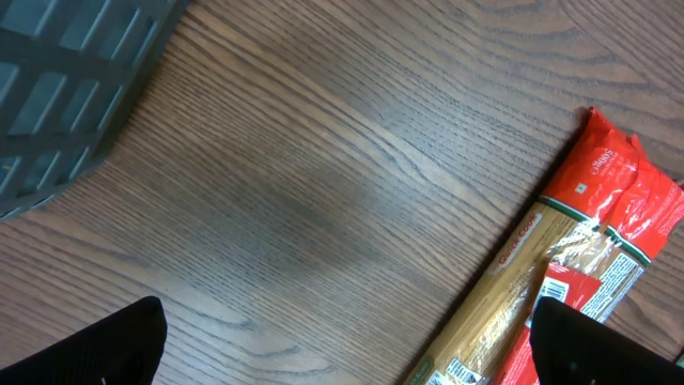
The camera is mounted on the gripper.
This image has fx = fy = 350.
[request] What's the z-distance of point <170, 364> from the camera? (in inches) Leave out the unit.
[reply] 9.8
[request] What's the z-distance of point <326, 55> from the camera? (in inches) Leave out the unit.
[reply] 8.7
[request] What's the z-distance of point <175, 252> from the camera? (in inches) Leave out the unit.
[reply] 9.3
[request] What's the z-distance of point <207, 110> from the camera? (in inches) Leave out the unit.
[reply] 8.8
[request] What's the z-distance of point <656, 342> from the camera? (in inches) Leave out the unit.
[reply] 10.4
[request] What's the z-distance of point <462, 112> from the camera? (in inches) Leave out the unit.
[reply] 9.0
